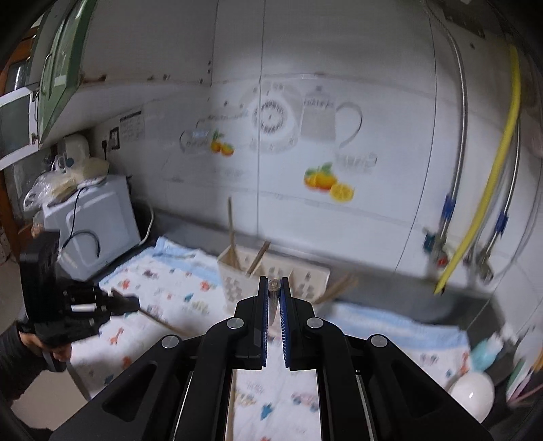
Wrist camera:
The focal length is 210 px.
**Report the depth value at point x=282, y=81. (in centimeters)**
around 31.8cm

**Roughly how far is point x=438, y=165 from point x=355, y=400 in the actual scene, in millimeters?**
around 392mm

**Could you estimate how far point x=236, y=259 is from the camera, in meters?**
around 0.410m

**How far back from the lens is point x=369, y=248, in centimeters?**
around 39.8cm

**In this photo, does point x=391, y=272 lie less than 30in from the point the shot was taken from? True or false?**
true

